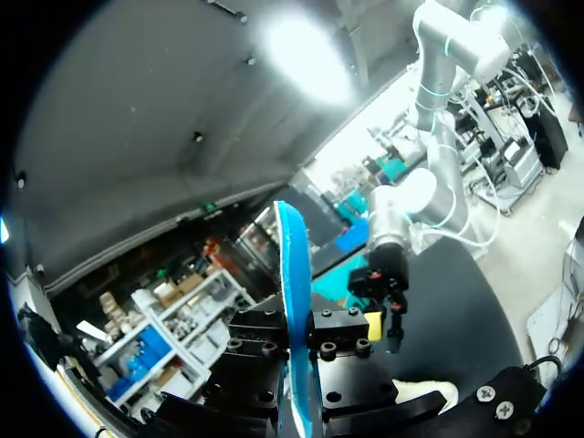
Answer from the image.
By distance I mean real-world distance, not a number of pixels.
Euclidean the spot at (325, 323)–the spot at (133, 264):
3.77 m
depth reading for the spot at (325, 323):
0.08 m
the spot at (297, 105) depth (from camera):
3.41 m
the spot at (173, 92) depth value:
1.54 m
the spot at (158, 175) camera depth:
2.54 m
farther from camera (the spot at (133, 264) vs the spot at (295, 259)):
The spot at (133, 264)
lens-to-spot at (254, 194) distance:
4.60 m
